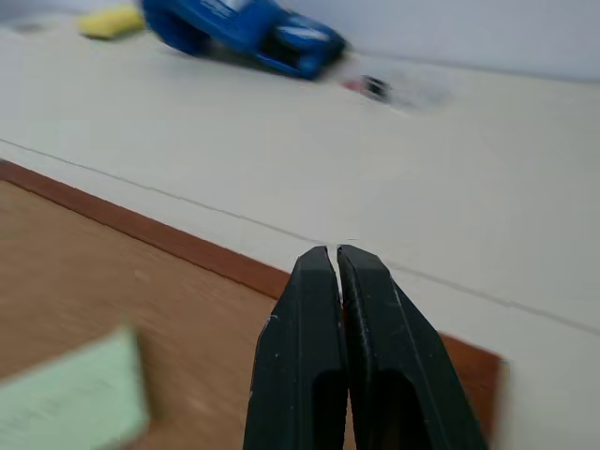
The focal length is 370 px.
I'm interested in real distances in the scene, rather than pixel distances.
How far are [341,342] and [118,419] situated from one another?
141mm

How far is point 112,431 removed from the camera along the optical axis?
0.152m

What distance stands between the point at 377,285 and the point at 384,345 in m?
0.015

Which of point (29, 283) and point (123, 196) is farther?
point (123, 196)

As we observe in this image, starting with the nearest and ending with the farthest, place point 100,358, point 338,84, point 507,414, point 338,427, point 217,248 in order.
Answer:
point 338,427 < point 507,414 < point 100,358 < point 217,248 < point 338,84

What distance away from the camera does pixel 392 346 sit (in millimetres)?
62

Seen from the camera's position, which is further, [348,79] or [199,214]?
[348,79]

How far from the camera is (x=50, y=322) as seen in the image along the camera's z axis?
0.644ft

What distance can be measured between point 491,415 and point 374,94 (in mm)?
361

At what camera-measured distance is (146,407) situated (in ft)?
0.526

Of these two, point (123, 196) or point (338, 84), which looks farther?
point (338, 84)

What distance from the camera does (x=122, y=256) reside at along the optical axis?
23.3 cm

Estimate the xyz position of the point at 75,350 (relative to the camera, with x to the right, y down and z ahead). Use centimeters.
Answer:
(-11.1, 6.2, 18.3)

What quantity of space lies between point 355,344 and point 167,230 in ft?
0.680

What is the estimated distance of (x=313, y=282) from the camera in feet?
0.247

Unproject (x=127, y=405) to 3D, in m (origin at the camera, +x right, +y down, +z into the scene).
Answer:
(-0.074, 0.079, 0.161)

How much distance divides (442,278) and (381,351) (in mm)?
179

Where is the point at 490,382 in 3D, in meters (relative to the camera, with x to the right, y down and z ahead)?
(0.086, 0.069, 0.160)

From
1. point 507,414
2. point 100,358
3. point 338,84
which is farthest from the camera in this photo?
point 338,84

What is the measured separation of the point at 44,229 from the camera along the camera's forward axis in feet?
0.838

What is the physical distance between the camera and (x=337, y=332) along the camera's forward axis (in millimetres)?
64

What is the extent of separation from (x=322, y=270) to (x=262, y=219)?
0.192 m

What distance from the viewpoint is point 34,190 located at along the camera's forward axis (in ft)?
0.944
